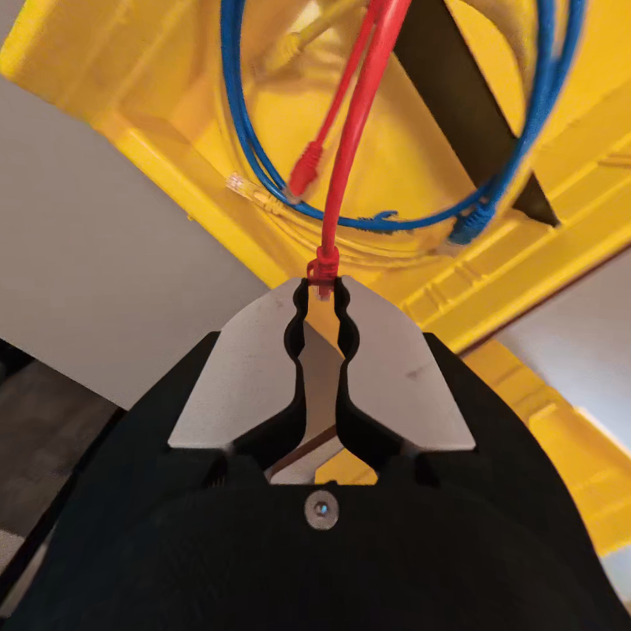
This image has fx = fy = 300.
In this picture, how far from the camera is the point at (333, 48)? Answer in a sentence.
The camera is separated from the point at (333, 48) by 17.3 cm.
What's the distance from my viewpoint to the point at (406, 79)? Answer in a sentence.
The distance from the camera to the point at (406, 79) is 18.0 cm.
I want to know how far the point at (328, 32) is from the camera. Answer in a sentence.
From the viewpoint of this photo, the point at (328, 32) is 16.9 cm away.
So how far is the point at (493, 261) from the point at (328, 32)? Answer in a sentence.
The point at (328, 32) lies at a distance from the point at (493, 261) of about 16.7 cm.
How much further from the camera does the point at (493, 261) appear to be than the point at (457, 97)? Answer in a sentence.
The point at (493, 261) is more remote from the camera than the point at (457, 97) by 2.4 cm.
